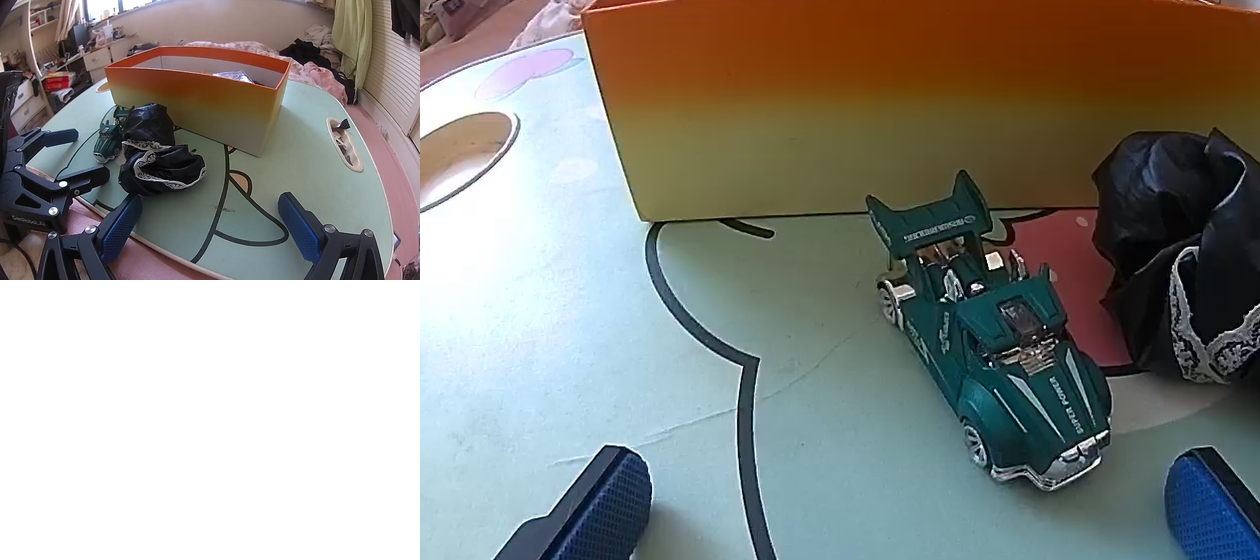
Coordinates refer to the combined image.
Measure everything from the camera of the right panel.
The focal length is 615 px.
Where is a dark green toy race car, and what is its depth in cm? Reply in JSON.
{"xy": [994, 344], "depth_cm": 11.1}
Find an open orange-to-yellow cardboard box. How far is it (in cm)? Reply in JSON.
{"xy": [989, 101], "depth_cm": 14.7}
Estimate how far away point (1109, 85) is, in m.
0.14
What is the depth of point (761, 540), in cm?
10.8
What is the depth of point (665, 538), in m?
0.11
